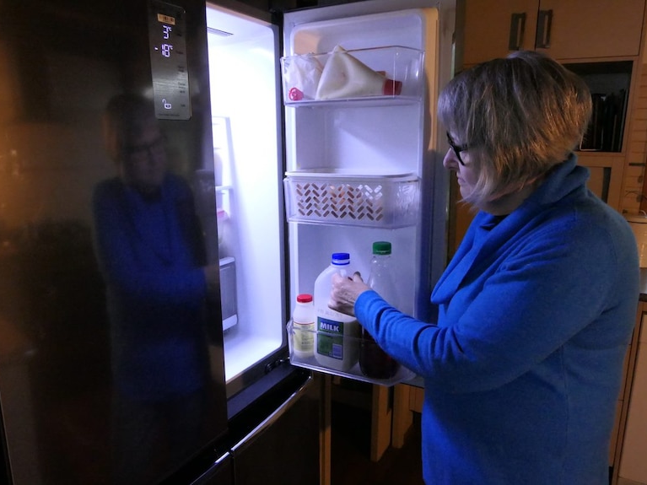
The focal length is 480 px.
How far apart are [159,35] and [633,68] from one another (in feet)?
6.53

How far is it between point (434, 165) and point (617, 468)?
5.64 feet

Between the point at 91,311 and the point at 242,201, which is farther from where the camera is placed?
the point at 242,201

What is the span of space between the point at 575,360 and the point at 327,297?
612mm

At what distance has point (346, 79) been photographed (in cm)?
117

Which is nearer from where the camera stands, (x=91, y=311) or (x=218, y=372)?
(x=91, y=311)

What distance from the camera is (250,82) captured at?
53.8 inches

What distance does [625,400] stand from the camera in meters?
1.99

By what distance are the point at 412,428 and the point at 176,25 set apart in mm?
2246

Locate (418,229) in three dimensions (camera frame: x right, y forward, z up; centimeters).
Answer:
(24, 122, 3)

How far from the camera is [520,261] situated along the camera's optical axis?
838 mm

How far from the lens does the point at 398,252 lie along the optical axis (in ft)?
4.40

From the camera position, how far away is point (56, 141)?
695 millimetres

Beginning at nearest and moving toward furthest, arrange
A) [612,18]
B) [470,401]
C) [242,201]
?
[470,401], [242,201], [612,18]

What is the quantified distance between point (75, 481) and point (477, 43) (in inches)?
90.1

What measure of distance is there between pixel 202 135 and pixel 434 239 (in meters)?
0.62

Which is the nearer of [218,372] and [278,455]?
[218,372]

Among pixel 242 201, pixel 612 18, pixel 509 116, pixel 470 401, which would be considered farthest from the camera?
pixel 612 18

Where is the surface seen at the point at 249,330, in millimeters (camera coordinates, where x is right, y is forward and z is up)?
(-240, 1566, -284)

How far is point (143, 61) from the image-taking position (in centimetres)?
82

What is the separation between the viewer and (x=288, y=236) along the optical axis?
1409 millimetres

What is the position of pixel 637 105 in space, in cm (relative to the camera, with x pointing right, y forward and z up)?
(145, 224, 63)

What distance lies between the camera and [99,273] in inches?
30.6
